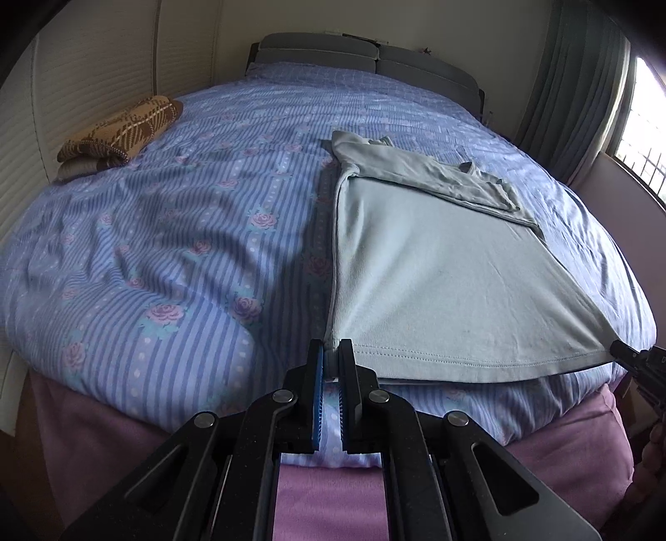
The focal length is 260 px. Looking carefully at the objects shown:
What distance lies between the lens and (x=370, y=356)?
13.9cm

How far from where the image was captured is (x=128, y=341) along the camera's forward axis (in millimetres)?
97

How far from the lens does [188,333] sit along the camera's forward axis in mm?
118

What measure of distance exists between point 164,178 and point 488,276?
360 millimetres

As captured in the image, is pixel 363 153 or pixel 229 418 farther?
pixel 363 153

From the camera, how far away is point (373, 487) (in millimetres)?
111

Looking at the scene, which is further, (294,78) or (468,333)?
(294,78)

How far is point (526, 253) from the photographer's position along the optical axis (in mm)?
232

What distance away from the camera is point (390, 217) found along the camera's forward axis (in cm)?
22.7

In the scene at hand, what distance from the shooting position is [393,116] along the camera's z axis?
496 millimetres

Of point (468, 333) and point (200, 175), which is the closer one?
point (468, 333)

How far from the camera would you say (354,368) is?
94 mm

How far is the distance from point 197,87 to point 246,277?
2.21 metres

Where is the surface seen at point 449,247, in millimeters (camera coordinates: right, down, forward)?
(111, -32, 216)

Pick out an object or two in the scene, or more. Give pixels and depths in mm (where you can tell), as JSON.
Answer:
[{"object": "barred window", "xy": [641, 137]}, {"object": "grey padded headboard", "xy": [374, 58]}, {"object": "wide bed", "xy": [166, 232], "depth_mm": 195}]

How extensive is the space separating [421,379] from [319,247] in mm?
125

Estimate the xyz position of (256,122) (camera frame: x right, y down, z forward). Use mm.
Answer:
(-127, -276, 365)

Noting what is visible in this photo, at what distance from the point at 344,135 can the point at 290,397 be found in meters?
0.36
